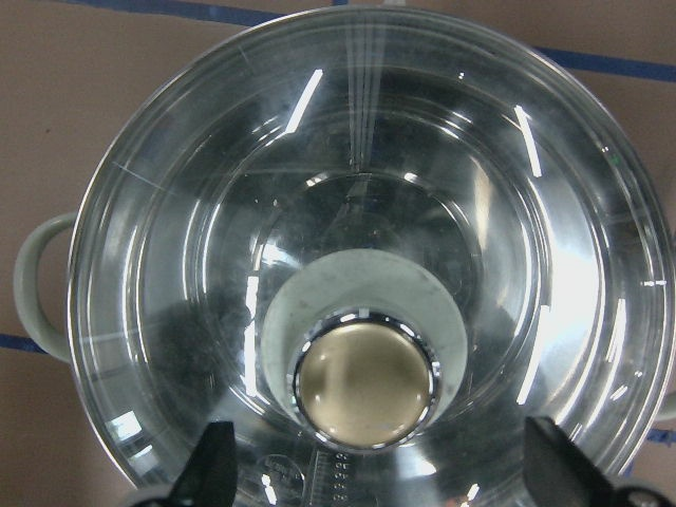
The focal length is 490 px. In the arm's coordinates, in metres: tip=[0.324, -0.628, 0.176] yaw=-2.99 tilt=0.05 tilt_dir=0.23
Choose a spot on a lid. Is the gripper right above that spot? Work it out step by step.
Lid: at (388, 180)
Spot straight below the gripper: (377, 433)
Gap right in the image ≈ 0.008 m
Gap up in the image ≈ 0.088 m
Image right, in the arm's axes = (cos(yaw), sin(yaw)) = (cos(-2.99), sin(-2.99)) = (-0.989, -0.151)
Image up, in the arm's axes = (-sin(yaw), cos(yaw)) = (0.151, -0.989)
Move = gap right × image right + gap up × image up = 0.008 × (-0.989, -0.151) + 0.088 × (0.151, -0.989) = (0.005, -0.088) m
New position = tip + move = (0.324, -0.628) + (0.005, -0.088) = (0.329, -0.716) m
Length of the move = √(0.005² + (-0.088)²) = 0.088 m
Lined up (within 0.02 m)? 0.088 ≥ 0.02, so no
